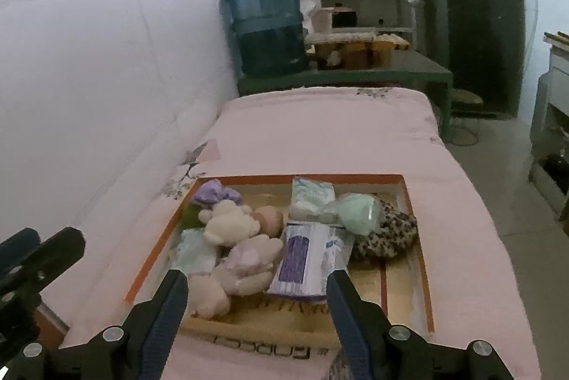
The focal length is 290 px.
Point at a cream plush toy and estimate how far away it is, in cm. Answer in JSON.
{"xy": [231, 224], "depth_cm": 31.2}
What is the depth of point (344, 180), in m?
0.38
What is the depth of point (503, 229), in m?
0.87
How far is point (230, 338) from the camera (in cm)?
25.3
